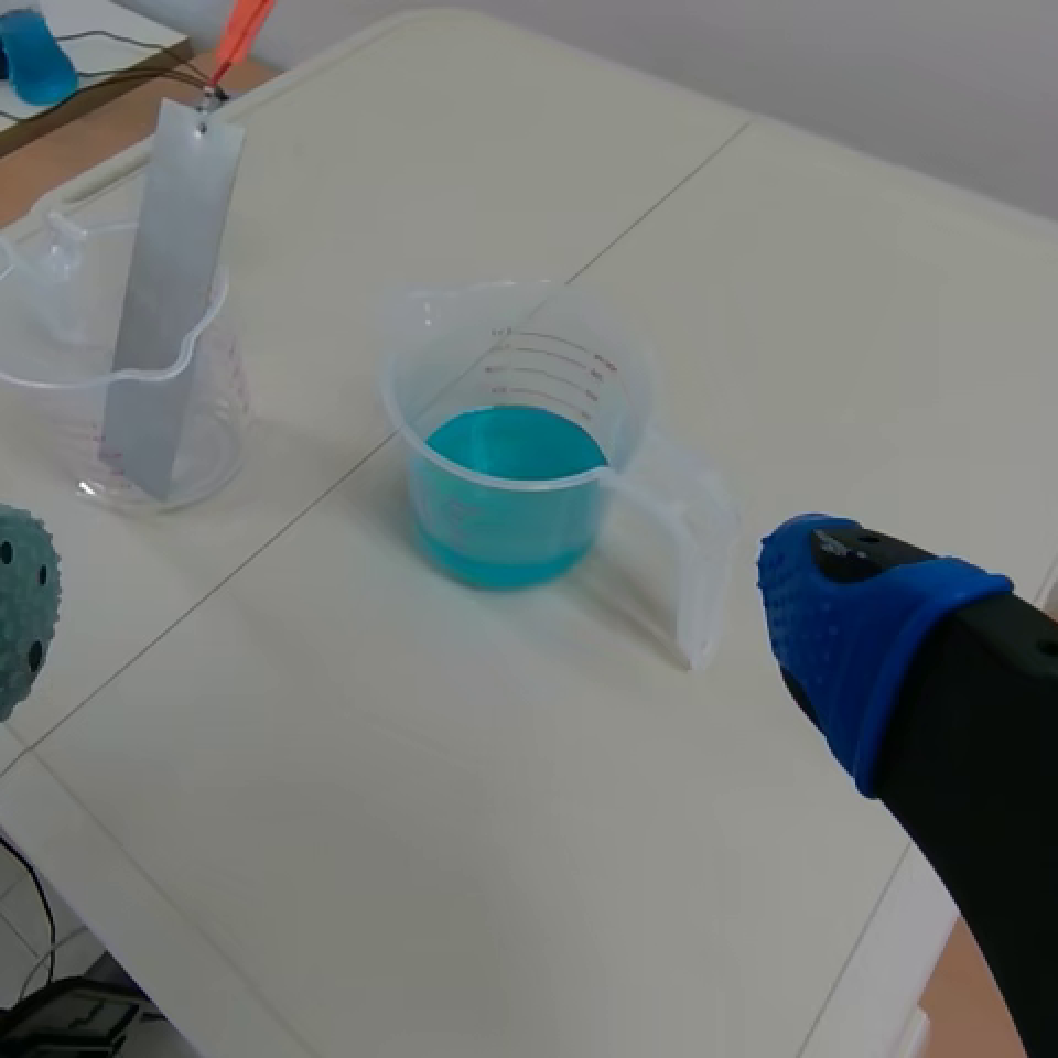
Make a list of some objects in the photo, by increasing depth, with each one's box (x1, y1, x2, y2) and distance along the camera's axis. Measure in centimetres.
- grey metal strip: [101, 101, 245, 500]; 31.8 cm
- measuring cup with blue liquid: [381, 282, 738, 668]; 35.2 cm

